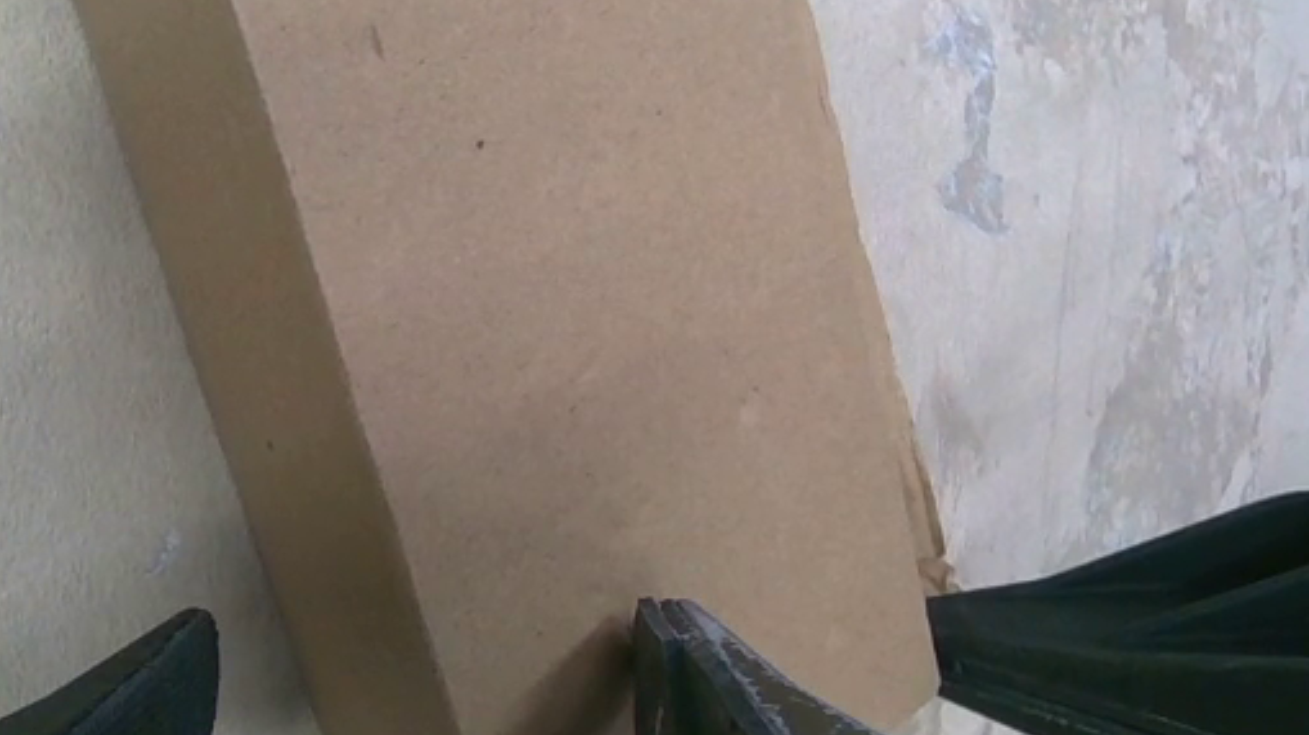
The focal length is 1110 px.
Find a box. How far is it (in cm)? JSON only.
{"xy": [446, 24], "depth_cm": 13.1}
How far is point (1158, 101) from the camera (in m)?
0.358
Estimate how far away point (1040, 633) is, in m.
0.188
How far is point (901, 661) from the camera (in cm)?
18.7
